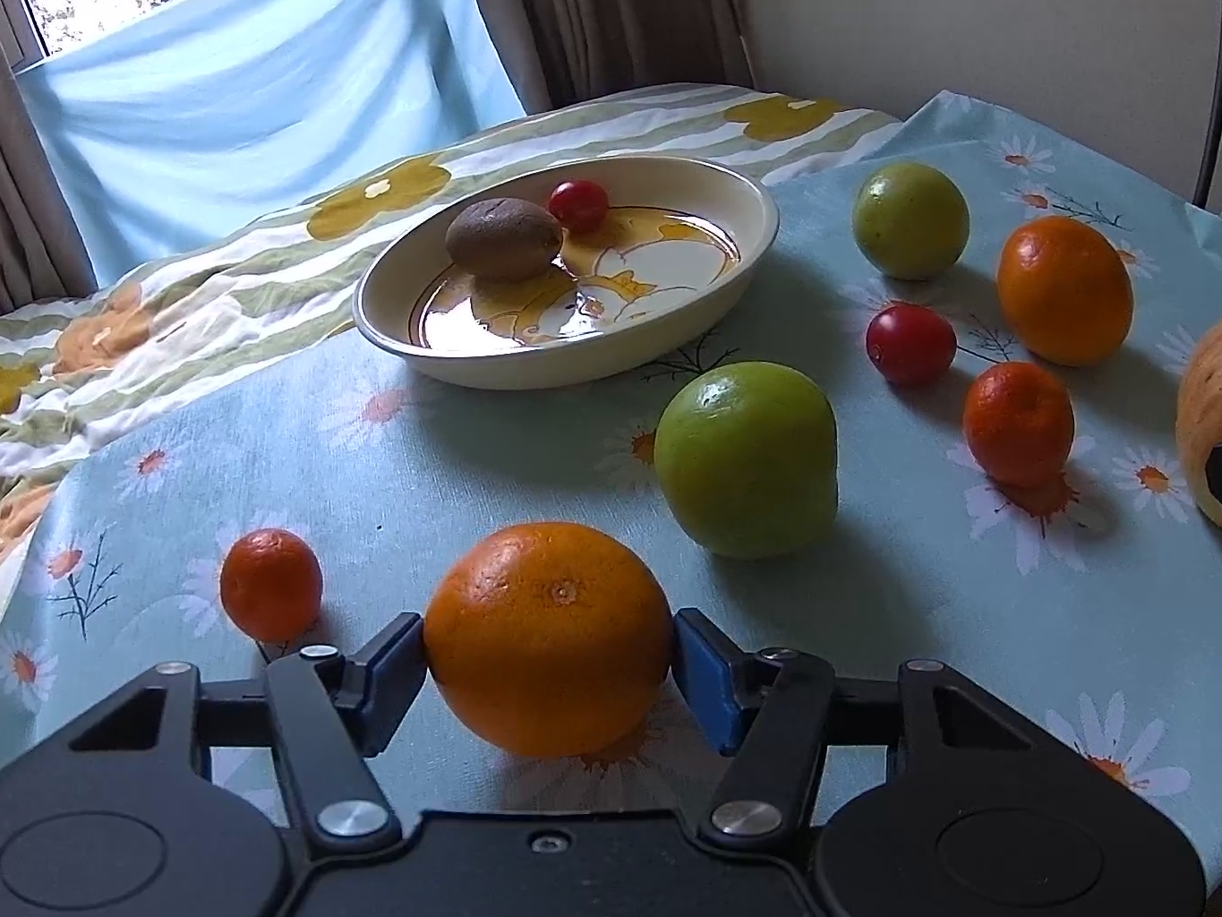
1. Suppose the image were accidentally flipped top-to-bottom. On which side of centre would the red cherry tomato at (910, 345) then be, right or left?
right
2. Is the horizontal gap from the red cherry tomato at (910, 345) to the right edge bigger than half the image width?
no
